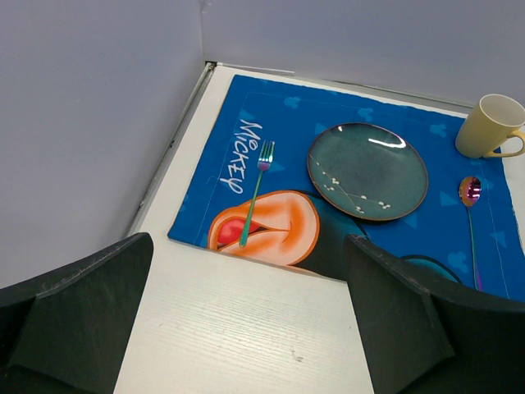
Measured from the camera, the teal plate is 585 millimetres away.
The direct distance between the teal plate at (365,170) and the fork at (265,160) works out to 184 millimetres.
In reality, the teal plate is 211 millimetres wide.
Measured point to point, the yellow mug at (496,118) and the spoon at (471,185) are 135 millimetres apart.
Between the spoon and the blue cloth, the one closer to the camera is the spoon.
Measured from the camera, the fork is 590 millimetres away.
